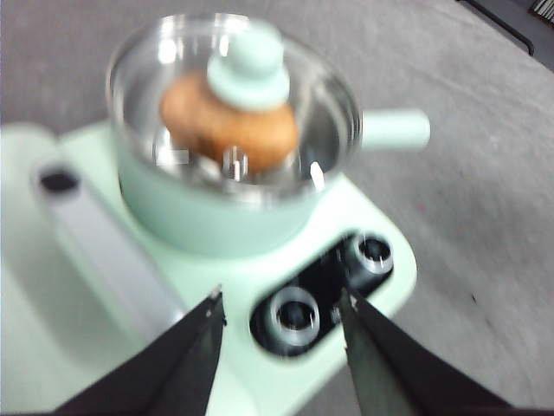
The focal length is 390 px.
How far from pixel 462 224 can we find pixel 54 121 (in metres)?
0.430

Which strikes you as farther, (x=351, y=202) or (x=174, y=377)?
(x=351, y=202)

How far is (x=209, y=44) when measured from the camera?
287 millimetres

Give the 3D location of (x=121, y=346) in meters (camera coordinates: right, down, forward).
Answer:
(-0.083, 0.071, 0.203)

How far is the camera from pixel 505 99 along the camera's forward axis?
0.595m

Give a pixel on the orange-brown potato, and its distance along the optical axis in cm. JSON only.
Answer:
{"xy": [227, 120], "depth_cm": 25.0}

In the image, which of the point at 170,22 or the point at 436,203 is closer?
the point at 170,22

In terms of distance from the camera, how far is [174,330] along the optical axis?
0.313 feet

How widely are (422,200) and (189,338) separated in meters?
0.394

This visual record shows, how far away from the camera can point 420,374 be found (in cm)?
7.5

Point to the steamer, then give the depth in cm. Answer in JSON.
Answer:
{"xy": [208, 208], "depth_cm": 21.9}

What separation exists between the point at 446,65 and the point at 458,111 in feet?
0.335

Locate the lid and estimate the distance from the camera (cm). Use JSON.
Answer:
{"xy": [249, 70], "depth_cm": 22.1}

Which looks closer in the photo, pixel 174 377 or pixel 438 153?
pixel 174 377

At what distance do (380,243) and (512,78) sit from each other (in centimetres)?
50.4

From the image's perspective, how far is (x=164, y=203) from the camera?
229mm

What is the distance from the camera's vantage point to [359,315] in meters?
0.100

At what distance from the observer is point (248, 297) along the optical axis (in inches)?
10.52

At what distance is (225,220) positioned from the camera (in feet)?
0.746

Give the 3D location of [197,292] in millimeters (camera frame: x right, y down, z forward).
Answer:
(-57, 56, 261)
